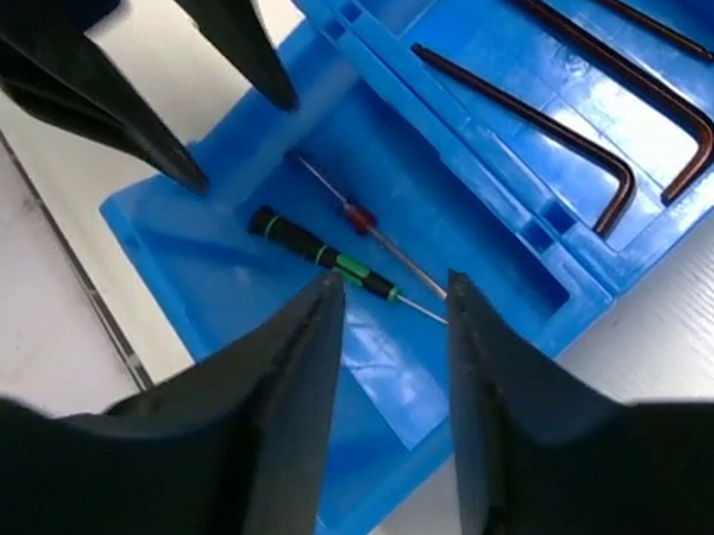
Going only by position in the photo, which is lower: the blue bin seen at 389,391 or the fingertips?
the blue bin seen at 389,391
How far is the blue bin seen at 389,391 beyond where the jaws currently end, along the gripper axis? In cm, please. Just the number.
7.6
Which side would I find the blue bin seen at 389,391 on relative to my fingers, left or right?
left
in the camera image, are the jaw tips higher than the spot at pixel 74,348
yes
